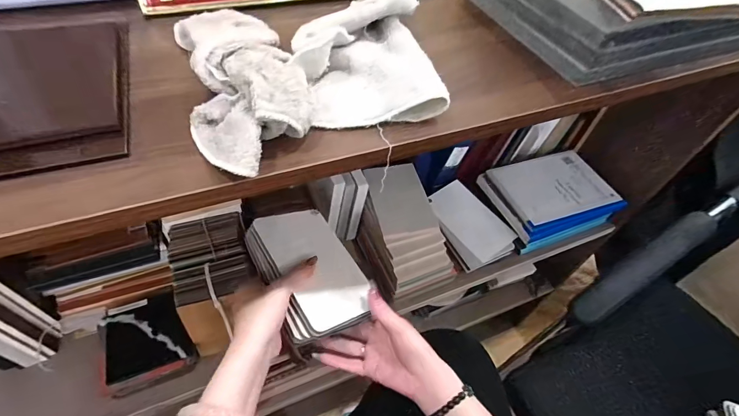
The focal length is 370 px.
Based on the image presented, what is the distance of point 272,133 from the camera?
0.850 ft

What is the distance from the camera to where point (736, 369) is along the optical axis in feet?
1.889

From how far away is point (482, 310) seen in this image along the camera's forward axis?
35.52 inches

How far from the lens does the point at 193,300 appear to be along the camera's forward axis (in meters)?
0.446

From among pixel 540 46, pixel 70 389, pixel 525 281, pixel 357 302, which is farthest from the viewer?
pixel 525 281

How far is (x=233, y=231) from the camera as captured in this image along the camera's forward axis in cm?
50.7

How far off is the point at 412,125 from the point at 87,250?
1.439 ft

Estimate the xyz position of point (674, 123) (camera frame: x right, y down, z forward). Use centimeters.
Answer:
(48.2, -13.4, 58.7)

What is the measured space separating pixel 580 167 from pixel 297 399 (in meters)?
0.665

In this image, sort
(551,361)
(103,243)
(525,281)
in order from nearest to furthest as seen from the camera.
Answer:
(103,243)
(551,361)
(525,281)

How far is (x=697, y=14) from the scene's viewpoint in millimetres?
301

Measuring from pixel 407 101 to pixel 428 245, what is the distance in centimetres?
32.7

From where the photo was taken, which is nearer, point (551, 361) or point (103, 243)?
point (103, 243)

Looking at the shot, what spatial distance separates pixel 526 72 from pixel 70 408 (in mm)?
829

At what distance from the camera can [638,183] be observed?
69.5 centimetres

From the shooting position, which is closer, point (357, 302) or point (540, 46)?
point (540, 46)

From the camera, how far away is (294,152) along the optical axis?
0.269 meters

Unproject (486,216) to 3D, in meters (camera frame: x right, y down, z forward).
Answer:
(0.209, 0.014, 0.665)

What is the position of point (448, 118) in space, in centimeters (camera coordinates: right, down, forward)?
(6.5, -7.4, 30.7)

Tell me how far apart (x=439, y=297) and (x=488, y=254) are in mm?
221

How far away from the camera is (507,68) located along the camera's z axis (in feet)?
1.208

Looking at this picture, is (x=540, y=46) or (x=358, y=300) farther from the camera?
(x=358, y=300)

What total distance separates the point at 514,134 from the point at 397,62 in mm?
420
